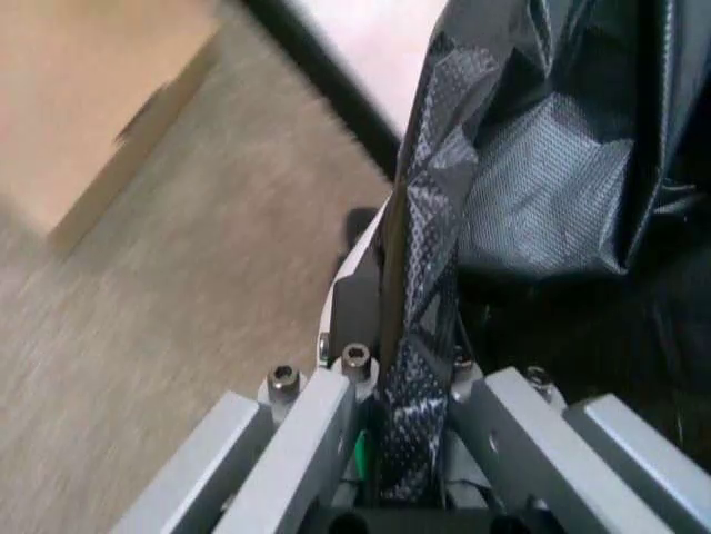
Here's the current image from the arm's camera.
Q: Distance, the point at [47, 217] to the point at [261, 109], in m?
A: approximately 0.211 metres
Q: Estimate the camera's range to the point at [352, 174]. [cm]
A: approximately 43.5 centimetres
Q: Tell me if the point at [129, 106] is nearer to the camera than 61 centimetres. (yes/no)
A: yes
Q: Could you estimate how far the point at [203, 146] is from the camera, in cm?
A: approximately 33.9 centimetres
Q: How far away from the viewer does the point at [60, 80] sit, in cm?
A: approximately 23.4 centimetres
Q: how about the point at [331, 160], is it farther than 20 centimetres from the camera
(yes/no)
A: yes
